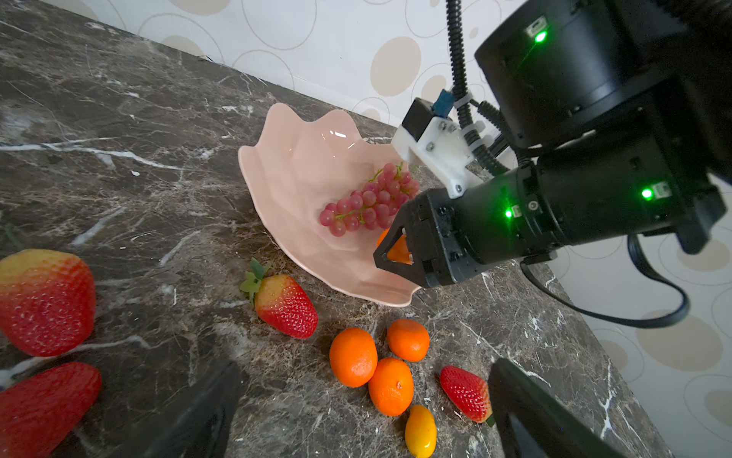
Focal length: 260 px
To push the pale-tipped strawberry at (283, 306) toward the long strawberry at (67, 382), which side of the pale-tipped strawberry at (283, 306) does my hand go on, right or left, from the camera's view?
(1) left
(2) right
2
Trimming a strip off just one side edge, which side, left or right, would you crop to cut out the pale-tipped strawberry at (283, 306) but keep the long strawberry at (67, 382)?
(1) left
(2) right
2
